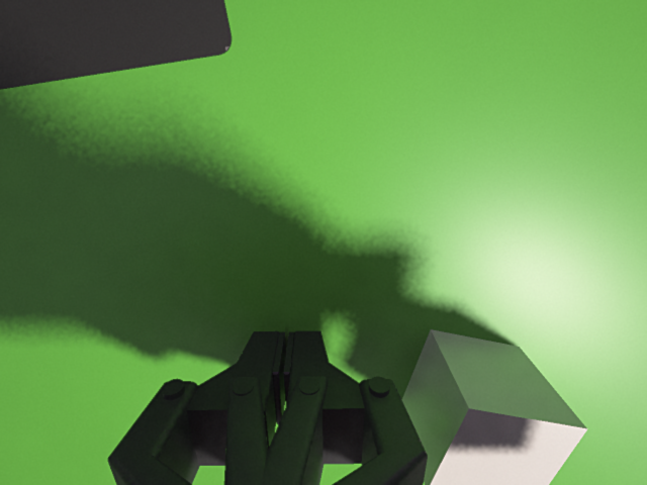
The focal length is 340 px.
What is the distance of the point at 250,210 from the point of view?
0.082m

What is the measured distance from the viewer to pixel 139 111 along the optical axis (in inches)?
2.92

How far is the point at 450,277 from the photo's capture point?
89 millimetres

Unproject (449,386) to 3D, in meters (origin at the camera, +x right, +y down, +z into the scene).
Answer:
(0.030, 0.034, 0.079)

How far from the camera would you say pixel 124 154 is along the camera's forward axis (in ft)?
0.254

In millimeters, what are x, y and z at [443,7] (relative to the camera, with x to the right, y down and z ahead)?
(24, -47, 67)

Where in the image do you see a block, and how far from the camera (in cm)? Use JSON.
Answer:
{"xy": [487, 414], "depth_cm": 7.0}

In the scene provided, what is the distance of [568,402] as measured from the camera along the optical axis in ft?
0.345

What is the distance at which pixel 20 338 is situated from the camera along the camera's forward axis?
0.096 meters

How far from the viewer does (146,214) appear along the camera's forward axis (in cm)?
8.3

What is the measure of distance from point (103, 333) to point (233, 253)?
1.84 inches

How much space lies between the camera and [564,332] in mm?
95
